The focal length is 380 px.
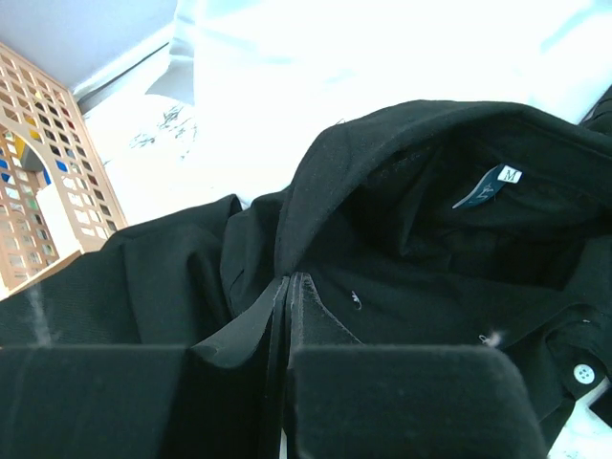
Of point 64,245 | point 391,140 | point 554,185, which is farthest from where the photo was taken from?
point 64,245

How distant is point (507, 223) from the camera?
0.703ft

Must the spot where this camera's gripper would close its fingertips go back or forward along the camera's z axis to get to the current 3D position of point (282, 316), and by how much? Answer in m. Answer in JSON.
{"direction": "back", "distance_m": 0.051}

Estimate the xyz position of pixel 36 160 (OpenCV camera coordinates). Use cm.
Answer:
(-32.0, -8.7, 43.5)

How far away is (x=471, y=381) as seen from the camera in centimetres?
3.2

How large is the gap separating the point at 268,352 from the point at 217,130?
0.913 feet

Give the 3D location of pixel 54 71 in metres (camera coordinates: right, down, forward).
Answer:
(-0.311, -0.199, 0.451)

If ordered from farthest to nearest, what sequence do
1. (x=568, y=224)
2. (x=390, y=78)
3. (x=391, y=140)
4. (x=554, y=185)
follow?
(x=390, y=78) → (x=568, y=224) → (x=554, y=185) → (x=391, y=140)

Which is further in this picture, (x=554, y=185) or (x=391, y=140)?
(x=554, y=185)

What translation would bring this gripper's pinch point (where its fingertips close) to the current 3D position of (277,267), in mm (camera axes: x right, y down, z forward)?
(-6, -5, 6)

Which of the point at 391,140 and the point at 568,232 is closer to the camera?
the point at 391,140

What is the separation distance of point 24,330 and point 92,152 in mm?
313

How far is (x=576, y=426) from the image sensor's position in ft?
0.97

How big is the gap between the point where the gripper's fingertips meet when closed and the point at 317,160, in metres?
0.05

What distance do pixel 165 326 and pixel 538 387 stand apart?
0.22 meters

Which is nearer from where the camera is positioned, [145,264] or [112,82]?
[145,264]

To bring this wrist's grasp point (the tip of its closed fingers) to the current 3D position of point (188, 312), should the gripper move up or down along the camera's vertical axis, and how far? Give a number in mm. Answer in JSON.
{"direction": "down", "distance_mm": 26}

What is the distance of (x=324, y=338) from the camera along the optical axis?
0.264 feet

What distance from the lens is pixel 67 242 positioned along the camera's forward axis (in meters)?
0.38

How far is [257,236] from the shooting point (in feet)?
0.74

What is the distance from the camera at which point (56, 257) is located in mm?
398

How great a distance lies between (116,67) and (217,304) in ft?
1.30

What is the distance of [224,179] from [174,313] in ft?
0.54

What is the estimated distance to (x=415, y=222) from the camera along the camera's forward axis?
0.746 feet

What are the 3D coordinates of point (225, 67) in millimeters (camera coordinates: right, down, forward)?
(-63, -124, 277)

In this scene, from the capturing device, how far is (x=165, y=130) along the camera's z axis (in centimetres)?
43.5

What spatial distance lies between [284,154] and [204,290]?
0.14m
